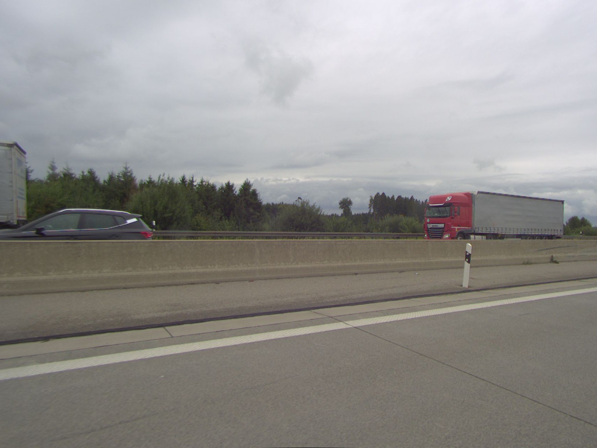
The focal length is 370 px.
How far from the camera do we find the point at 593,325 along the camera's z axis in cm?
556

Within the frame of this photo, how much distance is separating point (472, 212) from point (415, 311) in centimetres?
2453

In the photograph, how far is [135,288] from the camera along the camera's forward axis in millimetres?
7095

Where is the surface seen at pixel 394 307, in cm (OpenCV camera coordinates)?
(175, 146, 664)

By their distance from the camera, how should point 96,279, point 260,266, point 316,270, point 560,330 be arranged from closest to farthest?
point 560,330, point 96,279, point 260,266, point 316,270

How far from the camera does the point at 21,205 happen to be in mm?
14237

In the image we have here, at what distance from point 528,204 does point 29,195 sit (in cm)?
3534

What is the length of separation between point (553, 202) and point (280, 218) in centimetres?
3243

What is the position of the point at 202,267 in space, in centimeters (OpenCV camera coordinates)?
(-208, 91, 801)

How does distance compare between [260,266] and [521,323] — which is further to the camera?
[260,266]

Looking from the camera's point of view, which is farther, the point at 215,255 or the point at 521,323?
the point at 215,255

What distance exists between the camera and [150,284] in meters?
7.49

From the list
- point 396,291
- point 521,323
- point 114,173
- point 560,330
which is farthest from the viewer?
point 114,173

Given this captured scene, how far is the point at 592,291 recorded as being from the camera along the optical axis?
8.58 meters

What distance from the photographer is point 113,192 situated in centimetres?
5205

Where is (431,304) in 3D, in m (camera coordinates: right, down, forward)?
(2.54, 1.46, 6.91)

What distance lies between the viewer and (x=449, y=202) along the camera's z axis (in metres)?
28.0

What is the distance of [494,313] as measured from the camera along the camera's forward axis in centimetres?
639

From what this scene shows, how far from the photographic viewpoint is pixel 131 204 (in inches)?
1650

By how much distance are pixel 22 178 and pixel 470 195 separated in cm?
2726

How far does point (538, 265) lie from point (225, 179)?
49177 mm

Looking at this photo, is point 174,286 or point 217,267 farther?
point 217,267

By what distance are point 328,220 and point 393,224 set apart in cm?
1695
